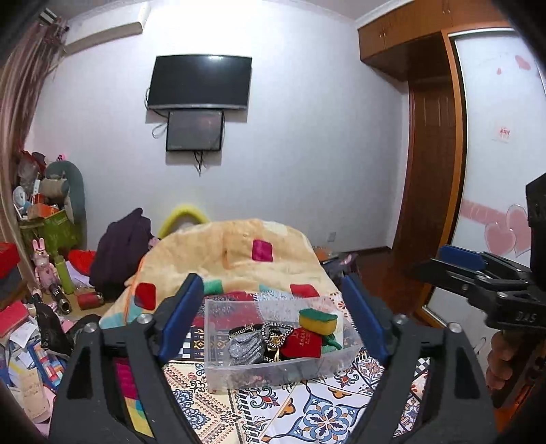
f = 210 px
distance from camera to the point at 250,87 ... 1.36 m
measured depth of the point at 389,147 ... 1.89 m
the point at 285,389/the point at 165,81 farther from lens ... the point at 165,81
